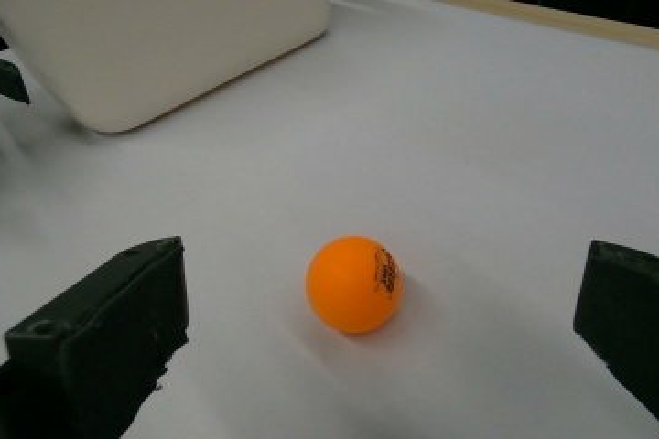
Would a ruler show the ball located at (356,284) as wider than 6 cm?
no
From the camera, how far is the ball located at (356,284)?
Approximately 15.1 cm.
